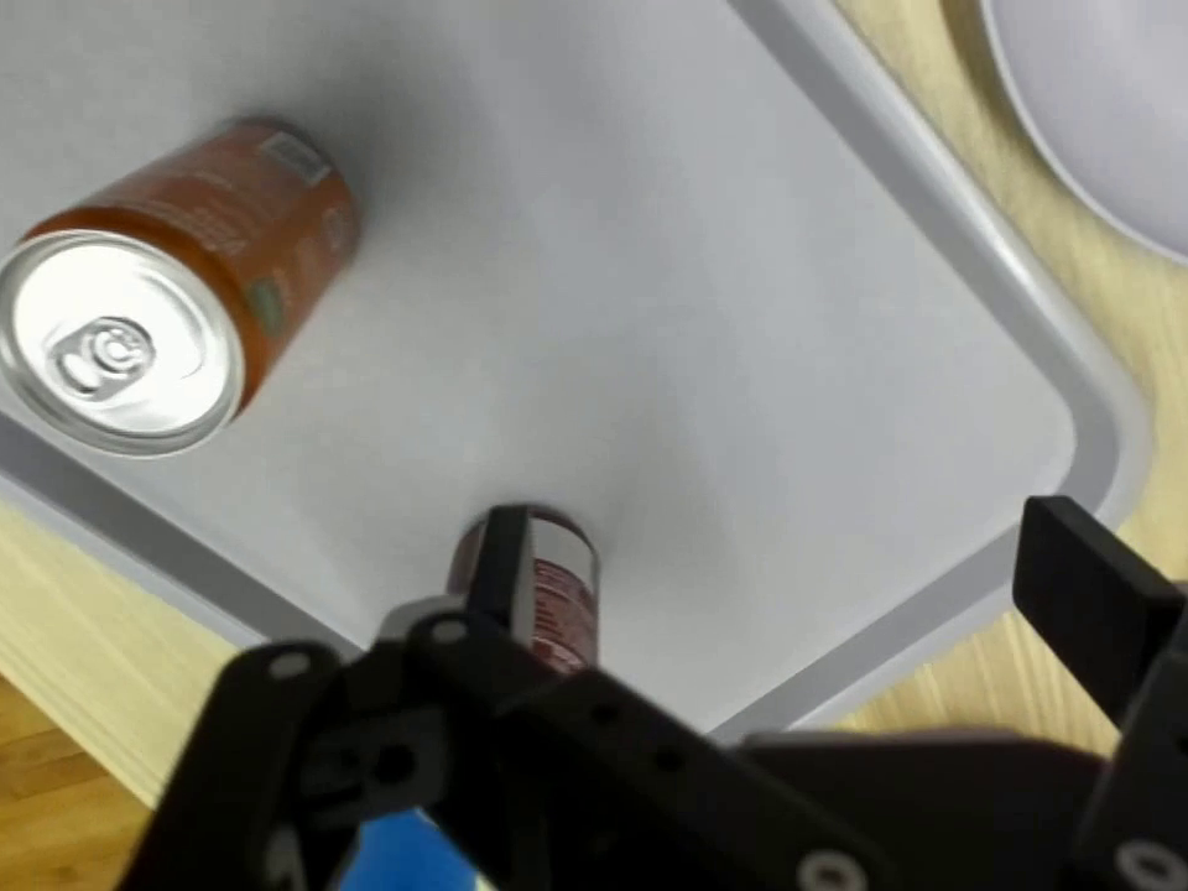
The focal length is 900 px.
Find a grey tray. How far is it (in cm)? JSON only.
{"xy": [693, 319], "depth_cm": 30.2}
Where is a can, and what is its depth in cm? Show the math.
Position in the image: (155, 288)
Edges: (121, 179), (242, 408)
Size in pixels = sqrt((242 - 121)^2 + (408 - 179)^2) = 259 px
True size: about 5.7 cm
Distance from the camera = focal length * true size / size in pixels = 900 * 5.7 / 259 = 19.8 cm
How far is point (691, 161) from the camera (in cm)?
27.7
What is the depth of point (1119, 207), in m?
0.274
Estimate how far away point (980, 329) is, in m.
0.305
